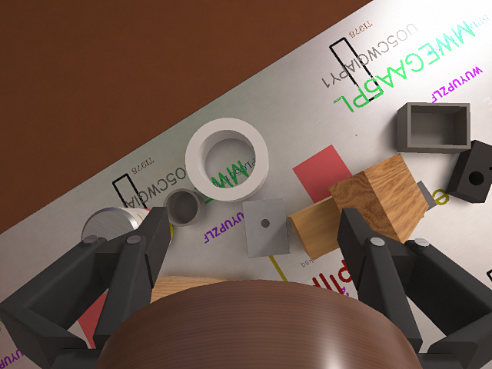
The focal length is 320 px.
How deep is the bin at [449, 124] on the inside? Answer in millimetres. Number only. 30
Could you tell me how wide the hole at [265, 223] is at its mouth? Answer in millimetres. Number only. 11
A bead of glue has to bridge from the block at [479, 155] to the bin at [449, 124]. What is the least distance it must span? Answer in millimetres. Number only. 5
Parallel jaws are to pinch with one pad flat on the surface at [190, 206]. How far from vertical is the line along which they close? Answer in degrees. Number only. 0
